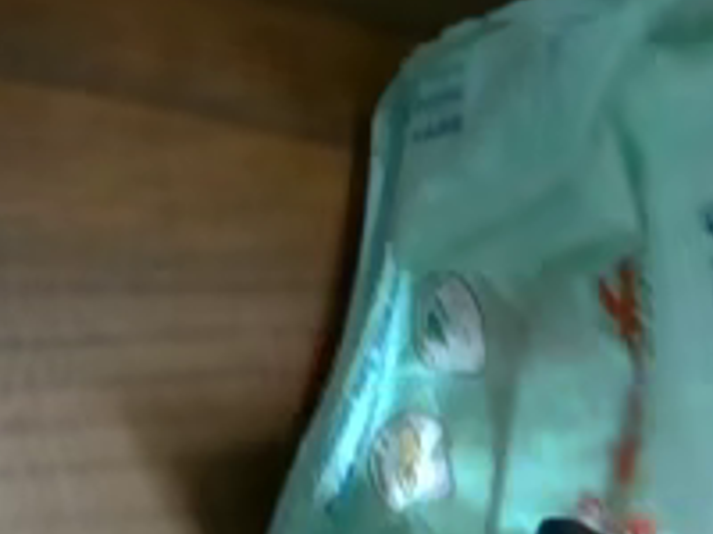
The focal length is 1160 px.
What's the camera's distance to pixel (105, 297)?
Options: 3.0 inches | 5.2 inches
5.2 inches
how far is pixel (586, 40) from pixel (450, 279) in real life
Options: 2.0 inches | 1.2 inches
1.2 inches
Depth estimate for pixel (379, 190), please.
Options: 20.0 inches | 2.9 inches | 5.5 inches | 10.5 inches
5.5 inches
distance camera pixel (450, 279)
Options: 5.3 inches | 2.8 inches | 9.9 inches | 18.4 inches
5.3 inches
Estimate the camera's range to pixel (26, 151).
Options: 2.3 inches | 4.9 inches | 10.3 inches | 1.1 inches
4.9 inches
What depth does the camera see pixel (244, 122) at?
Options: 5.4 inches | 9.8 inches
5.4 inches
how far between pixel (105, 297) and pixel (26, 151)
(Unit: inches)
0.8 inches
